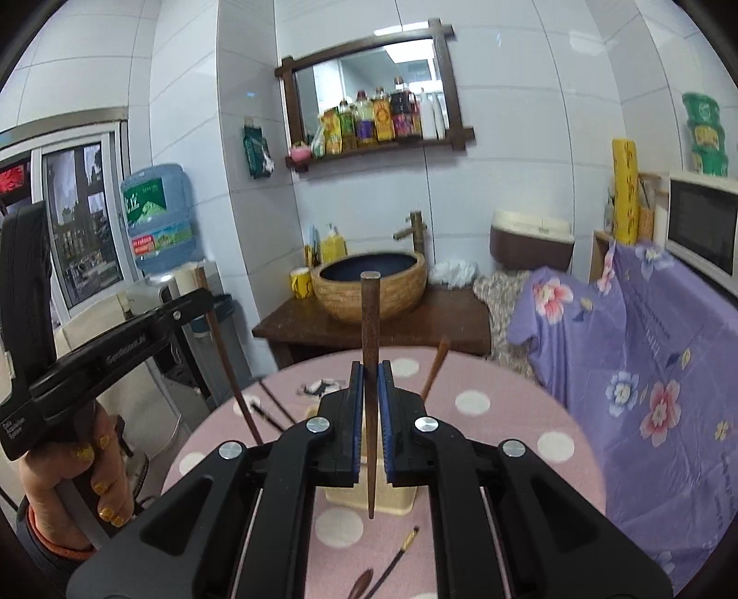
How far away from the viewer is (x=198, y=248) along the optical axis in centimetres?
96.5

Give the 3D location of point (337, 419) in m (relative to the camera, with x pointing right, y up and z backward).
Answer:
(-0.010, -0.037, -0.081)

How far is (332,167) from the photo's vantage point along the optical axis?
1.09 metres

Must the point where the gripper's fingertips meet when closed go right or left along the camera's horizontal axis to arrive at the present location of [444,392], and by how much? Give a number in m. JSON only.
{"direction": "right", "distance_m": 0.152}

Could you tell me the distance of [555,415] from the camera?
411 mm

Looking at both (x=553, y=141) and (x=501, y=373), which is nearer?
(x=501, y=373)

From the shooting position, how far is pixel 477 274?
3.428 ft

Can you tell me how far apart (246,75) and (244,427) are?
120.4 cm

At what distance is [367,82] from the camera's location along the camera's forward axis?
905mm

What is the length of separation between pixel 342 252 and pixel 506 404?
0.91 m

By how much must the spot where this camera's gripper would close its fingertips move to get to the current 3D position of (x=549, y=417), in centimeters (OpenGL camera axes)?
(32.9, -18.4, -28.3)

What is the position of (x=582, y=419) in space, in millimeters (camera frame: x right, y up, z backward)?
(543, -310, -523)

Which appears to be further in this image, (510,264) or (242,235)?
(242,235)

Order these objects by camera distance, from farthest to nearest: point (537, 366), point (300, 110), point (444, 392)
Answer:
point (300, 110)
point (537, 366)
point (444, 392)

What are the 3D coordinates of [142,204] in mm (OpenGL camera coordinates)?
(-760, 311, -680)

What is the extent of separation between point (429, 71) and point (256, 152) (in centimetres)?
72.7

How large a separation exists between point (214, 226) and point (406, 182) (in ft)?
2.44

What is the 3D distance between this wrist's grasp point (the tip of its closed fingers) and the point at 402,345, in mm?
654

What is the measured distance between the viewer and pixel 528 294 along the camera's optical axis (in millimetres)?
653

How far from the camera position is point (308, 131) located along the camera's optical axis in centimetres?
106.9

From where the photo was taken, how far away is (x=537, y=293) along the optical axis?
641 millimetres

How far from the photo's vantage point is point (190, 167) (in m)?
0.83

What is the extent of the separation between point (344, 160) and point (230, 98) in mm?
536

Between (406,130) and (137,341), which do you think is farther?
(406,130)

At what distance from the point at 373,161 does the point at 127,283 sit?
3.760 feet

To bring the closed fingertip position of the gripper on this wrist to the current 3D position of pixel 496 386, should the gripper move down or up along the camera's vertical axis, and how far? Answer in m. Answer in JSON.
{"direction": "down", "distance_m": 0.148}

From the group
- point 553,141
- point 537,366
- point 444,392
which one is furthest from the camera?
point 553,141
